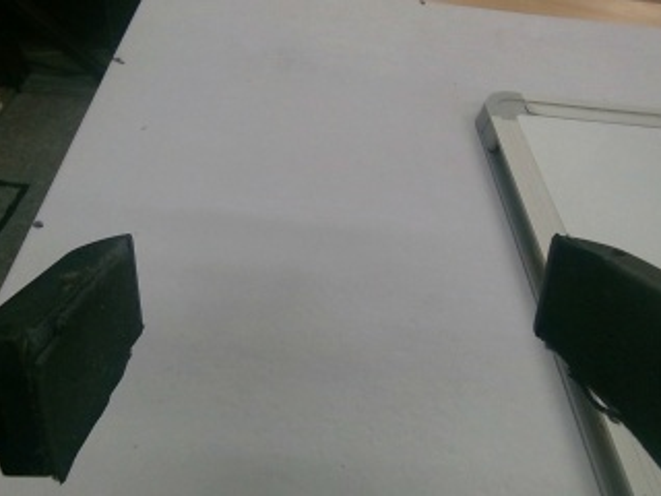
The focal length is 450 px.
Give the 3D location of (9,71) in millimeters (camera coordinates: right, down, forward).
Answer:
(-846, -466, 1104)

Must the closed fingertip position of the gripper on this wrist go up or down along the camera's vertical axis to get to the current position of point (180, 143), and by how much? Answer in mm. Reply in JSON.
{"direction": "up", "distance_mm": 53}

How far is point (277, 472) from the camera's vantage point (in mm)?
136

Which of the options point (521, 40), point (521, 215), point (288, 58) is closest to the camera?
point (521, 215)

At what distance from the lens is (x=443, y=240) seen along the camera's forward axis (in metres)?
0.205

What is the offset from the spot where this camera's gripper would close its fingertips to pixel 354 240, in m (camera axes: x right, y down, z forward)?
(0.010, -0.005, 0.084)

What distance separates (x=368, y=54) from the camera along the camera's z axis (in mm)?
291

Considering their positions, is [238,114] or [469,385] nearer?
[469,385]

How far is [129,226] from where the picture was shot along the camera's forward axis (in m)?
0.180

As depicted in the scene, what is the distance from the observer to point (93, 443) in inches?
5.12

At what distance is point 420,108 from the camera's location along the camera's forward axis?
0.265 metres

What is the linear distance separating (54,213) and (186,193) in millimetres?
55

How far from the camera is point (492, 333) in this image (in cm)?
18.1

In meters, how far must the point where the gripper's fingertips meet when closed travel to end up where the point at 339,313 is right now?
0.065

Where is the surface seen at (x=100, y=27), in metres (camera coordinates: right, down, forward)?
(-0.629, -0.602, 1.168)

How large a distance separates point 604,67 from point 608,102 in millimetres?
76

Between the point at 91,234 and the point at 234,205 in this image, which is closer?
the point at 91,234

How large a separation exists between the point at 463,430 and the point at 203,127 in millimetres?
178

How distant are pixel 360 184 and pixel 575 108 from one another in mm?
144

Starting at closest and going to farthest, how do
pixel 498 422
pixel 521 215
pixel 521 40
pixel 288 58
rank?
pixel 498 422 < pixel 521 215 < pixel 288 58 < pixel 521 40

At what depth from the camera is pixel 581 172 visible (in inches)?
9.50

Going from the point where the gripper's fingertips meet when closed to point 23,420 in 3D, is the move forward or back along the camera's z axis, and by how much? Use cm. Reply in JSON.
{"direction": "back", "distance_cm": 5.4}

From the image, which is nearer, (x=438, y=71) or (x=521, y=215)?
(x=521, y=215)

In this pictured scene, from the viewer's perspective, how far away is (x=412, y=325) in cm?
17.6

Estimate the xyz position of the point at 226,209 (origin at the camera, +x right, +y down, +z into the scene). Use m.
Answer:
(-0.046, -0.017, 0.194)

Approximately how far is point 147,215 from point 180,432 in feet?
0.299

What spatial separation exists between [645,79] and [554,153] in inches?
5.72
